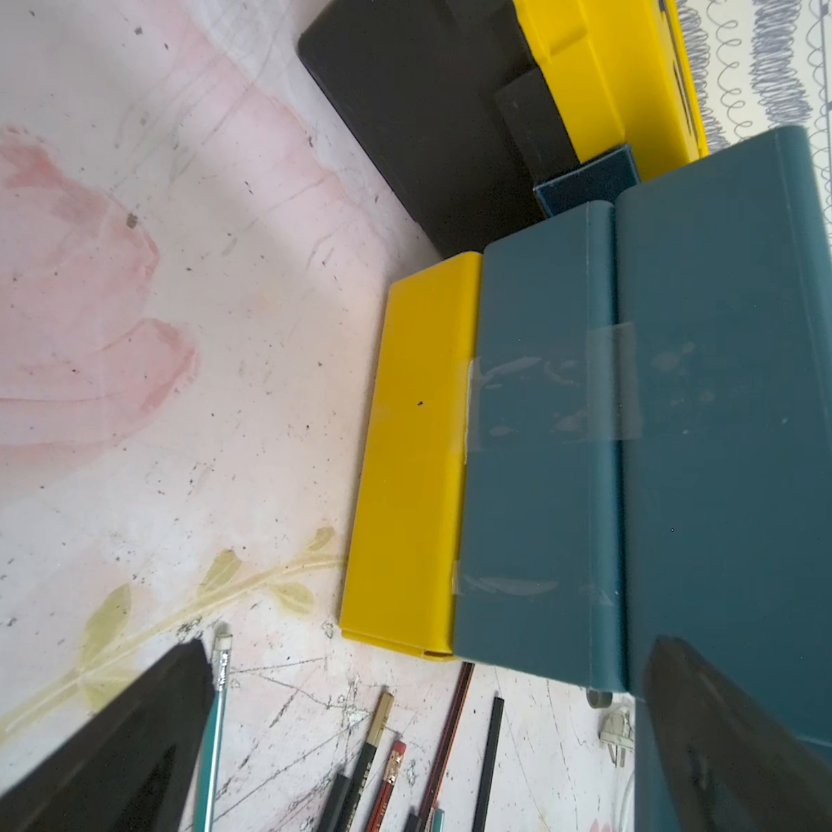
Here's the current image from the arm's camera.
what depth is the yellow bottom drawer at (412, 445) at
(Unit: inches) 10.1
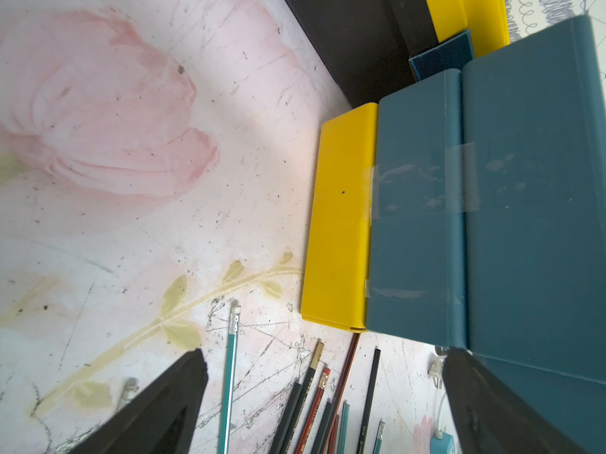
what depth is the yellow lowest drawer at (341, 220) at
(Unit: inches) 9.5
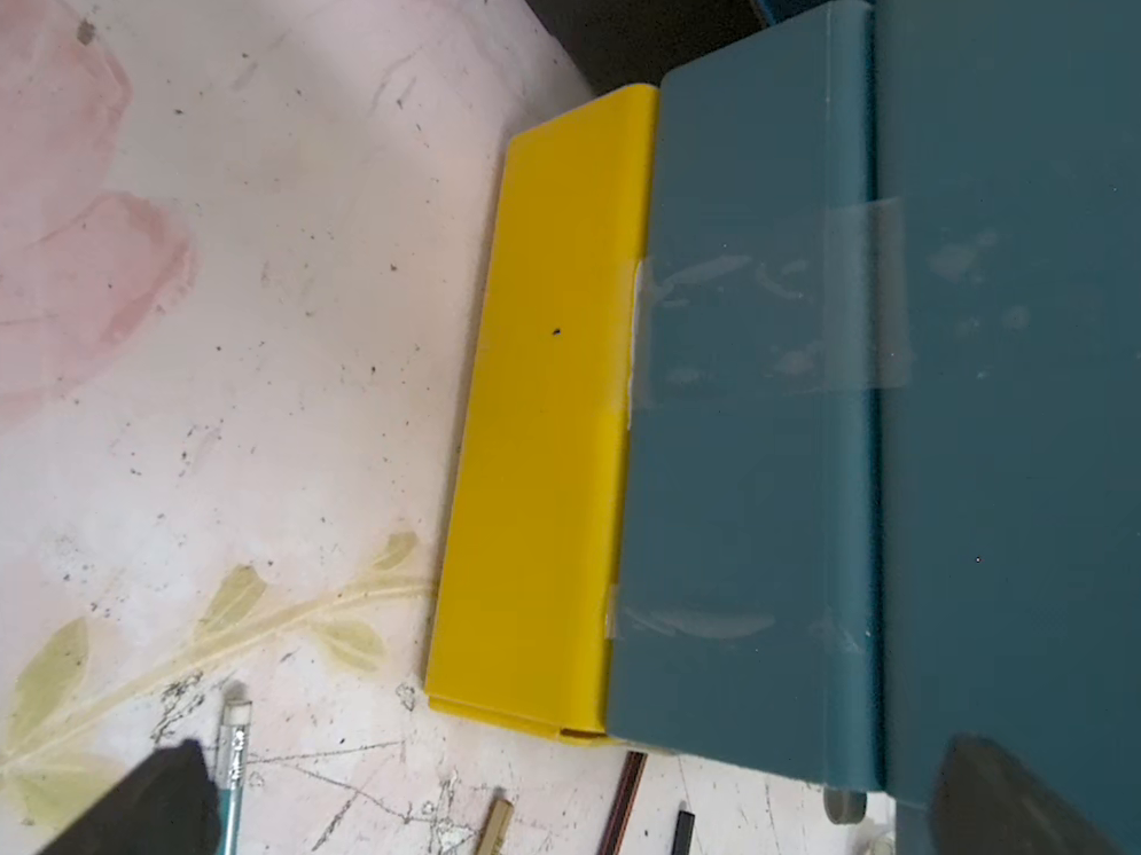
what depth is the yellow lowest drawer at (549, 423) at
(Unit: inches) 10.1
